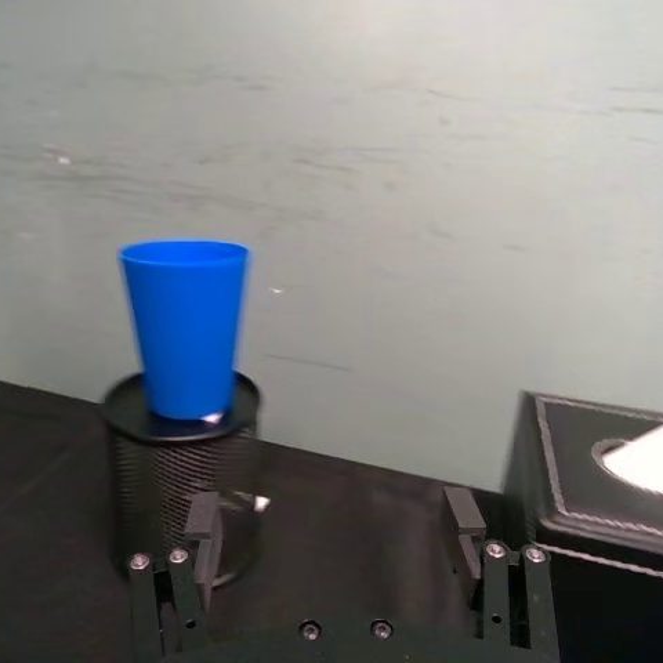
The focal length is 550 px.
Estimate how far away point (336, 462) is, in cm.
41.0
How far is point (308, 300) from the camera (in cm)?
67.5
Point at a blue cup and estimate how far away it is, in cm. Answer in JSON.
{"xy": [184, 282], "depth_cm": 24.1}
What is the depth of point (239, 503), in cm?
28.8
